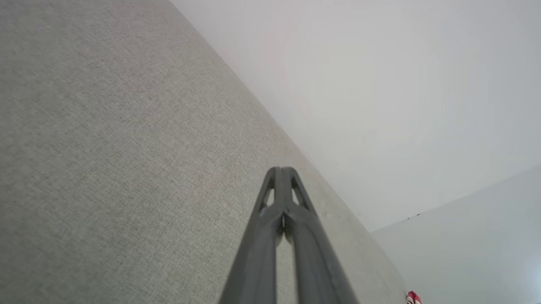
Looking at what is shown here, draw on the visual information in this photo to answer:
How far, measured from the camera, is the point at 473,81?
1.766 ft

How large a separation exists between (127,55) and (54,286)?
206mm

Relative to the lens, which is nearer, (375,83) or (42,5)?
(42,5)

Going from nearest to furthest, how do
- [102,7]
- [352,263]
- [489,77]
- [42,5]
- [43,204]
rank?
[43,204] < [42,5] < [102,7] < [352,263] < [489,77]

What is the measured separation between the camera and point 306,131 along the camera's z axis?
2.198 feet

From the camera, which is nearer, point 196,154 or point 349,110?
point 196,154

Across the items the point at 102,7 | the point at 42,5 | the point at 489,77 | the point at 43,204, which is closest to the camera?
the point at 43,204

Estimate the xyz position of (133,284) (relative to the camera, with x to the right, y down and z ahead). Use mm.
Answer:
(-88, 85, 151)

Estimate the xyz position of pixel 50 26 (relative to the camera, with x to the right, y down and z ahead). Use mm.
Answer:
(-179, -103, 193)

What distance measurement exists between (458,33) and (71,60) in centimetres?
67.5

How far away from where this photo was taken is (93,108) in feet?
0.605

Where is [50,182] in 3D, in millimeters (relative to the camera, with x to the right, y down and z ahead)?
(-132, 18, 144)

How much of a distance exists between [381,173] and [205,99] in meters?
0.604

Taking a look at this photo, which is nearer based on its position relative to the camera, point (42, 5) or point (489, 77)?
point (42, 5)

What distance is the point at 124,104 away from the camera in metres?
0.206

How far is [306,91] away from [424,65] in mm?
287

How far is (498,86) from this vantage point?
1.739 ft

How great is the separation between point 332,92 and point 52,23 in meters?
0.535

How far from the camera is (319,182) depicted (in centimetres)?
46.6

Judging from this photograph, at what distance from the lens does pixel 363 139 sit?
66.4cm

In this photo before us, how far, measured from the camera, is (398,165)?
27.20 inches

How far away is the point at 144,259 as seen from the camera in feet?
0.529

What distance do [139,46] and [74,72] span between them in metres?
0.091
